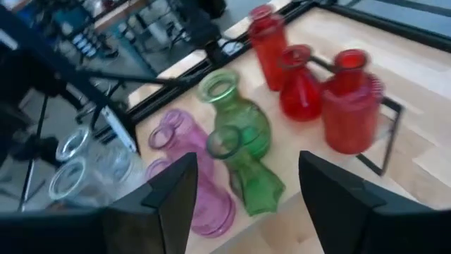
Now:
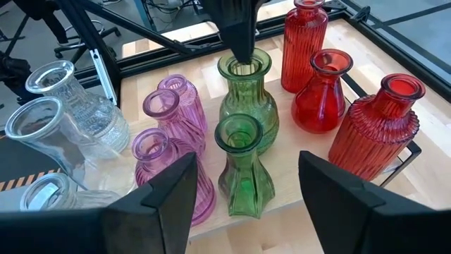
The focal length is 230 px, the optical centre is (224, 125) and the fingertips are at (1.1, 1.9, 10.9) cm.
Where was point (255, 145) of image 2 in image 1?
[239, 148]
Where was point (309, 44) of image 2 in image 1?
[275, 47]
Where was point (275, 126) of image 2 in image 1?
[267, 126]
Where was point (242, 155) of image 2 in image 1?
[232, 159]
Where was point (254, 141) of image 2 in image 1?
[238, 145]
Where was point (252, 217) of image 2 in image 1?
[270, 212]
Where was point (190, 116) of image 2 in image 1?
[192, 139]
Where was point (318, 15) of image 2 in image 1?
[271, 21]
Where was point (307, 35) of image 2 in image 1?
[270, 40]
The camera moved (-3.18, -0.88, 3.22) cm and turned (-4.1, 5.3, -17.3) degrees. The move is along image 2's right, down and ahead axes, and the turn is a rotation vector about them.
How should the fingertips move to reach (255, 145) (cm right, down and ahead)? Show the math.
Match in image 1: (239, 148)
Lens distortion: small
Corrected for the turn = (239, 148) rotated by (4.1, -5.3, 17.3) degrees = (213, 132)
Shift in x = 213 - 255 = -42 px
Pixels from centre = 213 - 224 = -11 px
Depth = (focal length * move right - pixels from centre * move ahead) / shift = (230 * (-3.18) - (-11) * 3.22) / (-42) = (-731.4 - (-35.42)) / (-42) = -695.98 / (-42) = 16.6 cm
Right of the camera = (x - centre x) * depth / focal length = (255 - 224) * 16.6 / 230 = 2.2 cm
Down from the camera = (y - centre y) * depth / focal length = (145 - 125) * 16.6 / 230 = 1.4 cm
From the fingertips = (right, down, depth) - fingertips = (2.2, 1.4, 16.6) - (1.1, 1.9, 10.9) = (1.1, -0.5, 5.7) cm
Would the fingertips close on that exact spot? no
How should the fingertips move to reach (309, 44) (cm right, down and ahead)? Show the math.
Match in image 1: (275, 47)
Lens distortion: small
Corrected for the turn = (275, 47) rotated by (4.1, -5.3, 17.3) degrees = (278, 46)
Shift in x = 278 - 309 = -31 px
Pixels from centre = 278 - 224 = 54 px
Depth = (focal length * move right - pixels from centre * move ahead) / shift = (230 * (-3.18) - 54 * 3.22) / (-31) = (-731.4 - 173.88) / (-31) = -905.28 / (-31) = 29.2 cm
Right of the camera ~ 10.9 cm
Down from the camera ~ -10.4 cm
From the fingertips = (right, down, depth) - fingertips = (10.9, -10.4, 29.2) - (1.1, 1.9, 10.9) = (9.8, -12.3, 18.3) cm
Would the fingertips close on that exact spot? no
